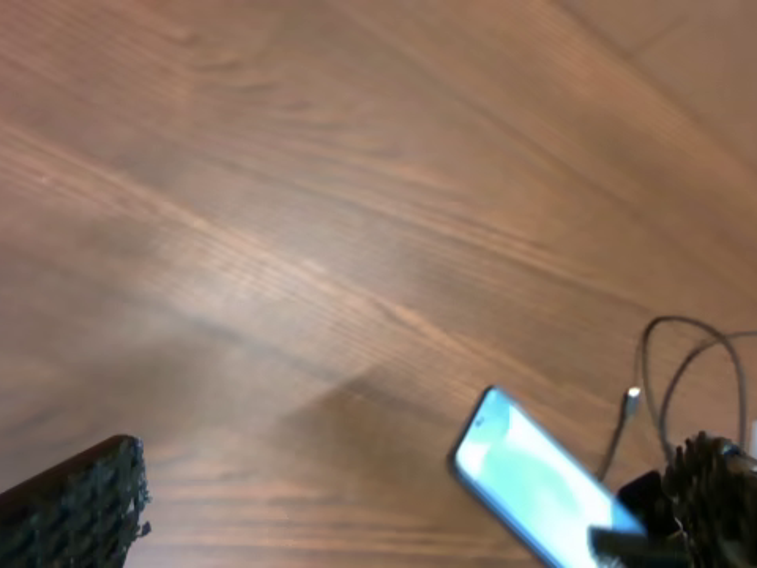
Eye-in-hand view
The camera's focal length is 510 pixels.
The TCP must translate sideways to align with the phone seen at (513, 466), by 2.5 inches to the right.
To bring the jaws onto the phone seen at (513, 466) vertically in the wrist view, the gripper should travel 5.5 inches down.
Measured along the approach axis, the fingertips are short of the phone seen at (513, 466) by 5.4 inches.
